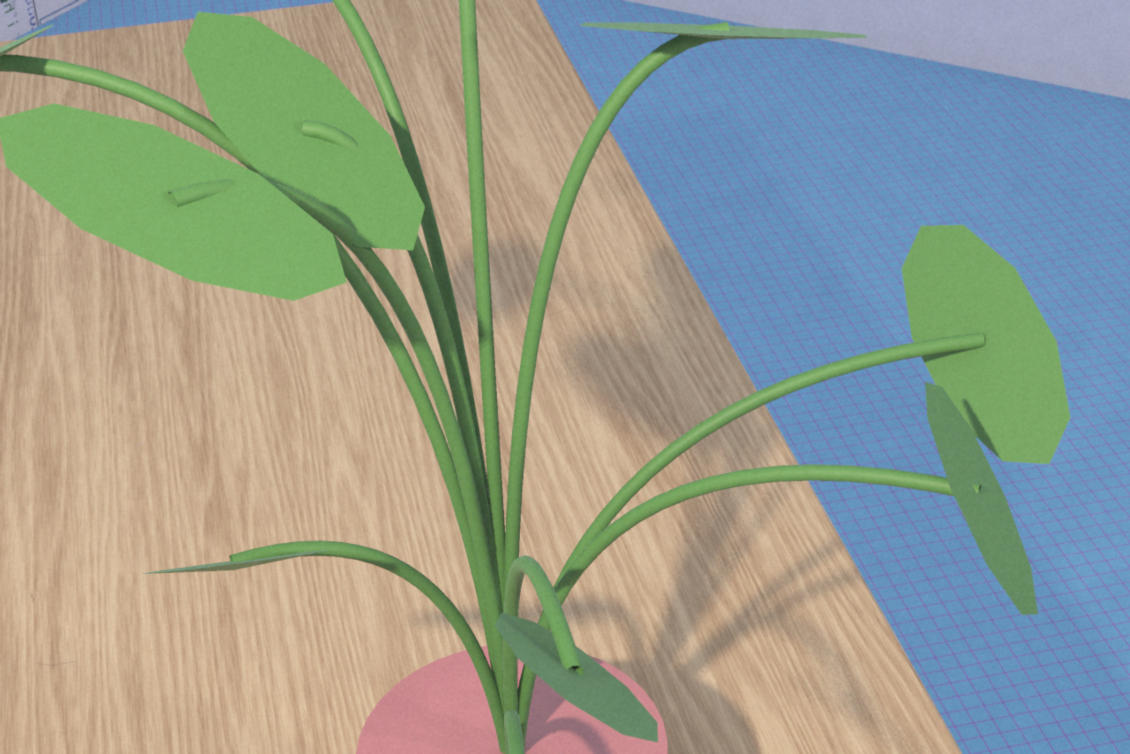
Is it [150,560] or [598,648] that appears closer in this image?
[598,648]

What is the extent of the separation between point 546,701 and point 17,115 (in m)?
0.255

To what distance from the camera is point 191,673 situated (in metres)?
0.716

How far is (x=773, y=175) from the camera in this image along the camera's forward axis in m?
2.630

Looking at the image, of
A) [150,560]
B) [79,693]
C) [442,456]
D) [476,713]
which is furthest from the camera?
[150,560]

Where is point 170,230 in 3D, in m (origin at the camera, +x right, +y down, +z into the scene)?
(-0.082, -0.030, 0.401)

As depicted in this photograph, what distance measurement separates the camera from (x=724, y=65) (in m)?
2.929

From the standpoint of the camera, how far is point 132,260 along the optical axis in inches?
38.38

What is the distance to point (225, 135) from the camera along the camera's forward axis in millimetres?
456

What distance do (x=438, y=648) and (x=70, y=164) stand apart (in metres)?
0.356

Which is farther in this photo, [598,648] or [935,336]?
[598,648]

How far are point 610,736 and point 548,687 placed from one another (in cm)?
2.8

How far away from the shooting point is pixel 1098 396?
2165 millimetres

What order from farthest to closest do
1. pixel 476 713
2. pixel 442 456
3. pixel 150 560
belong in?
1. pixel 150 560
2. pixel 476 713
3. pixel 442 456

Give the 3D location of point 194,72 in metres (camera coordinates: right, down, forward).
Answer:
(-0.087, -0.071, 0.453)

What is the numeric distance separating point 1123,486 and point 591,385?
51.13 inches

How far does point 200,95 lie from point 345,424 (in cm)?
36.1

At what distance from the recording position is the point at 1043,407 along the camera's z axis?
1.611 ft

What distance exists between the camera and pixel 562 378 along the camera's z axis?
34.34 inches

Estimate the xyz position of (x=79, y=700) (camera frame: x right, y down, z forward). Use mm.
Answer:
(-177, 118, 706)

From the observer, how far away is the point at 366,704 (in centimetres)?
69.9

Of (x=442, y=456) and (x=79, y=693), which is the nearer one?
(x=442, y=456)

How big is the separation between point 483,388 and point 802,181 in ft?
7.080
